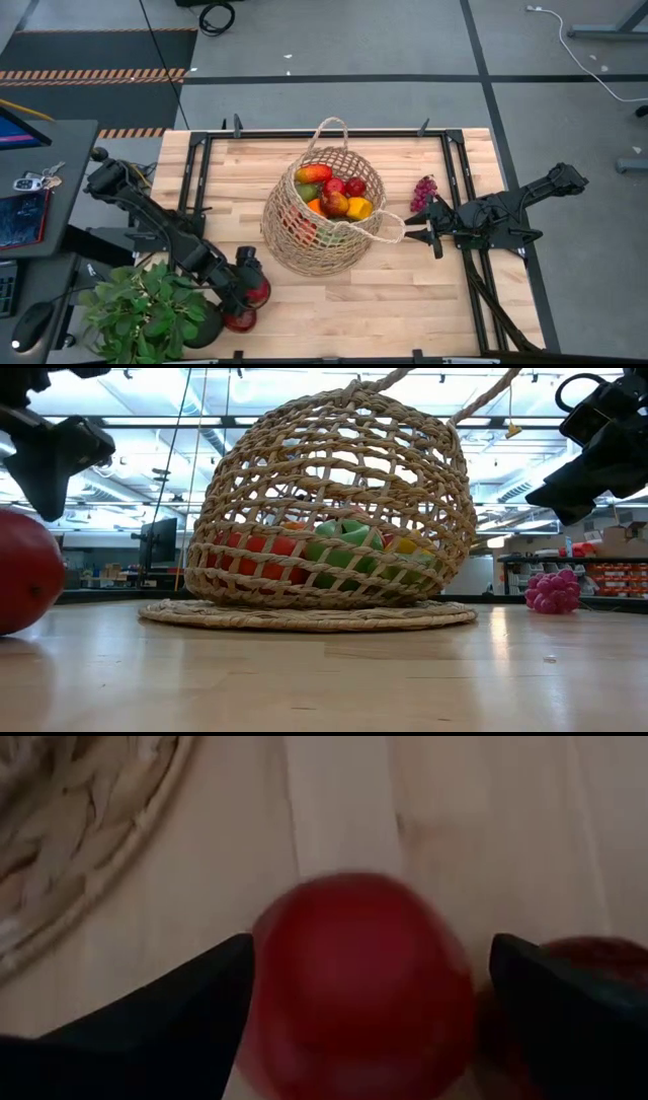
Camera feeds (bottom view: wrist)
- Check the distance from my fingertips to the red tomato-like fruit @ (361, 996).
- 13 millimeters.
